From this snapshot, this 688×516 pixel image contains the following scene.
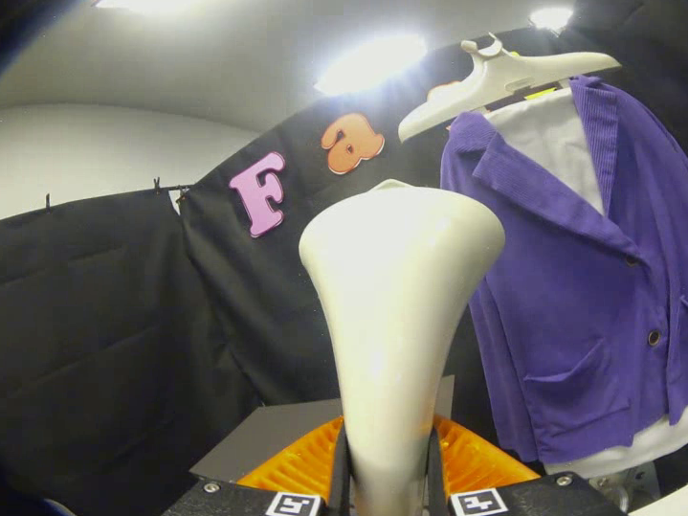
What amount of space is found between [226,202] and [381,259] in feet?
3.835

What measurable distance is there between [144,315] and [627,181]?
50.01 inches

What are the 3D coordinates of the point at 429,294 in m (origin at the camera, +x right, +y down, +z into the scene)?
(0.031, 0.015, 0.109)

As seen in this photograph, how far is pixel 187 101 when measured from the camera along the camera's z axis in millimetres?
1842

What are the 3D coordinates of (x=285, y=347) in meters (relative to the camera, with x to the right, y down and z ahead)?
(-0.220, 0.367, 1.091)

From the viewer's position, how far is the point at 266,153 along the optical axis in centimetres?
109.5

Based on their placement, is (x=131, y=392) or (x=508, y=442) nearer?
(x=508, y=442)

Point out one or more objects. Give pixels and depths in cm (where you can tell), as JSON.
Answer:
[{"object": "purple jacket", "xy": [604, 306], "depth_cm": 28.4}, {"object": "white hanger", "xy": [499, 81]}, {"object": "white garment steamer", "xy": [393, 306], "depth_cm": 10.8}]

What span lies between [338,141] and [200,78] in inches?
61.82

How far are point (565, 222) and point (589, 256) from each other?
5.8 centimetres

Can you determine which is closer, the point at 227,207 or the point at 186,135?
the point at 227,207

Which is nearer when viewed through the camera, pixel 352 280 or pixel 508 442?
pixel 352 280

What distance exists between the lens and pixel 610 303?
279mm

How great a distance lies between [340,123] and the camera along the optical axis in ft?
3.287

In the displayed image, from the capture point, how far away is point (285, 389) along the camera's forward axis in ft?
3.615

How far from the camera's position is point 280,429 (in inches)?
21.31

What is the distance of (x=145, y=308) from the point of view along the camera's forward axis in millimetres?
930

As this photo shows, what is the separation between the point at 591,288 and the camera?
0.293 m
